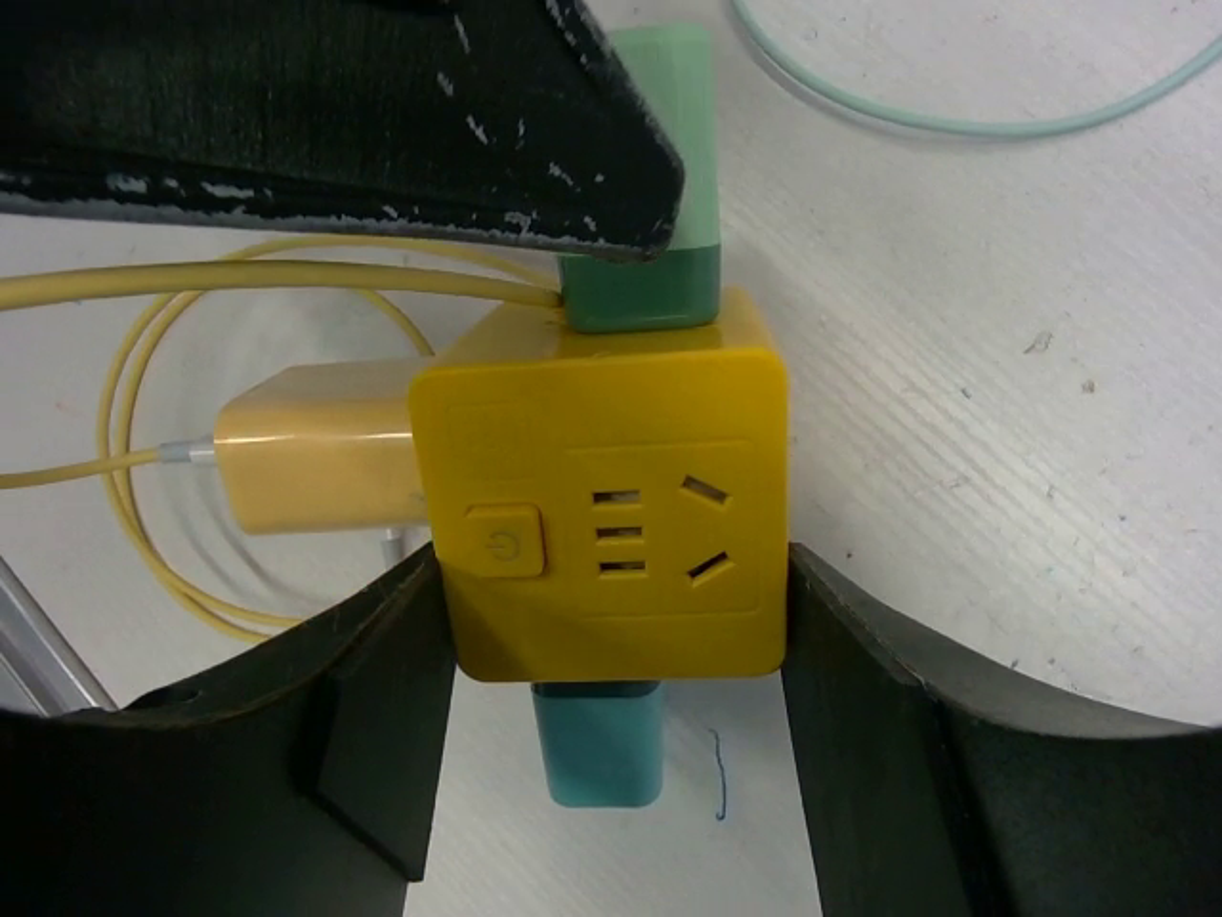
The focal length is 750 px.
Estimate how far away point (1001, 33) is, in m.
0.180
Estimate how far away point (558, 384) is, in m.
0.111
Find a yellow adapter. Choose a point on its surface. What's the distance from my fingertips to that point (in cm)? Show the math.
Where the fingertips would meet: pixel (619, 561), depth ~ 14.9 cm
Yellow adapter: pixel (604, 469), depth ~ 11.6 cm
Ahead = object depth - fingertip depth = 11.6 - 14.9 = -3.3 cm
Right of the fingertips ~ -0.2 cm
Down from the fingertips ~ -1.8 cm
Distance = sqrt(ahead**2 + right**2 + down**2) = sqrt((-3.3)**2 + (-0.2)**2 + (-1.8)**2) = 3.8 cm
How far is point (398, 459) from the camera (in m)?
0.132
